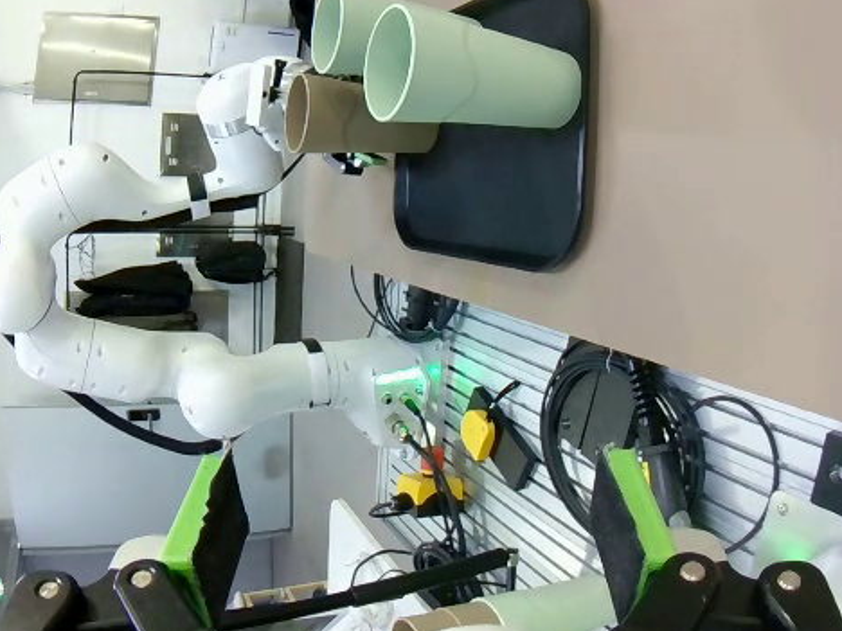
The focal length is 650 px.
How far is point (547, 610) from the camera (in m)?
0.608
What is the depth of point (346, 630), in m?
1.196
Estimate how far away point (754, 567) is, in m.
0.473
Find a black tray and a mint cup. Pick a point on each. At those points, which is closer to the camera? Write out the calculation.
Black tray: pixel (499, 195), depth ≈ 60.8 cm
Mint cup: pixel (436, 65), depth ≈ 42.4 cm
Depths: 42.4 < 60.8
Closer: mint cup
